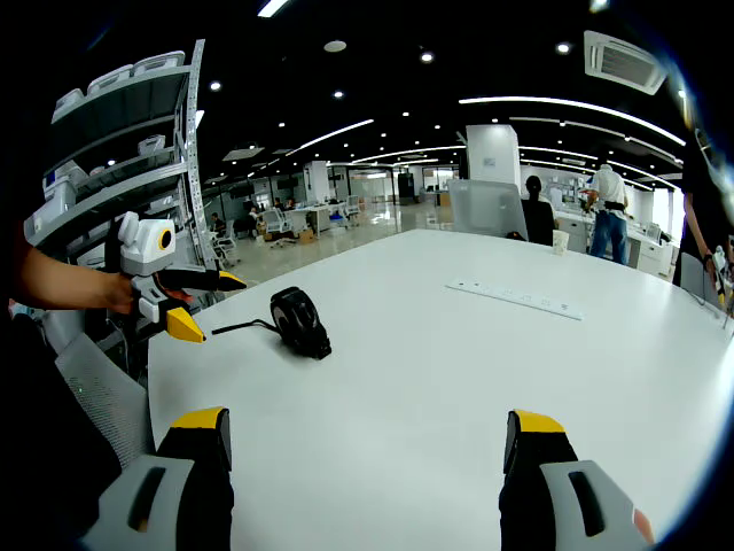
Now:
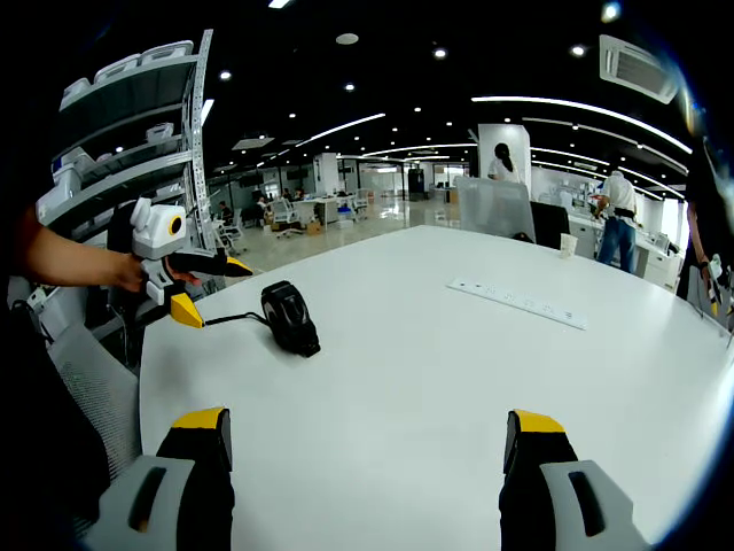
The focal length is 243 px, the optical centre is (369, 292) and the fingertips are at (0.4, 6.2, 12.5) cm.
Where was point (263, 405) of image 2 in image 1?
[271, 410]
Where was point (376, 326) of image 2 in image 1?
[383, 327]
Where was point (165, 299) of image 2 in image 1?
[160, 315]
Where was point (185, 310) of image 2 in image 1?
[183, 324]
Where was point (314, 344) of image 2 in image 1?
[326, 346]
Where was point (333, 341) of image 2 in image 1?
[341, 343]
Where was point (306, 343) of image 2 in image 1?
[318, 346]
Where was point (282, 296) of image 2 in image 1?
[293, 301]
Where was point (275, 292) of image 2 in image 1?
[286, 297]
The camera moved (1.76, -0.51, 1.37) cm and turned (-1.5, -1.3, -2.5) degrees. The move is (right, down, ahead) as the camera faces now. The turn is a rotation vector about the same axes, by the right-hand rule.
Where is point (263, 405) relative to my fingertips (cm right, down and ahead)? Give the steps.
Same point in image 1: (271, 410)
Lens distortion: too large to triangulate
Depth ≈ 23.0 cm
Right of the camera ≈ -11.8 cm
Down from the camera ≈ 12.5 cm
Offset = (right, down, depth) − fingertips = (-11.8, 12.5, 23.0) − (0.4, 6.2, 12.5) = (-12.2, 6.3, 10.5) cm
If I closed now, would that point be between the fingertips? no
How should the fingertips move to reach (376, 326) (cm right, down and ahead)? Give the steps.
Same point in image 1: (383, 327)
Lens distortion: small
Corrected for the turn = (383, 327) rotated by (1.5, 1.3, 2.5) degrees = (387, 321)
Parallax in x = 387 − 376 = 11 px
Pixels from centre = 387 − 369 = 18 px
Depth = (focal length × move right − pixels from centre × move ahead) ÷ parallax = (243 × 1.76 − 18 × 1.37) ÷ 11 = (427.68 − 24.66) ÷ 11 = 403.02 ÷ 11 = 36.6 cm
Right of the camera = (x − centre x) × depth ÷ focal length = (376 − 369) × 36.6 ÷ 243 = 1.1 cm
Down from the camera = (y − centre y) × depth ÷ focal length = (326 − 292) × 36.6 ÷ 243 = 5.1 cm
Offset = (right, down, depth) − fingertips = (1.1, 5.1, 36.6) − (0.4, 6.2, 12.5) = (0.7, -1.1, 24.1) cm
If I closed now, would that point be between the fingertips? no
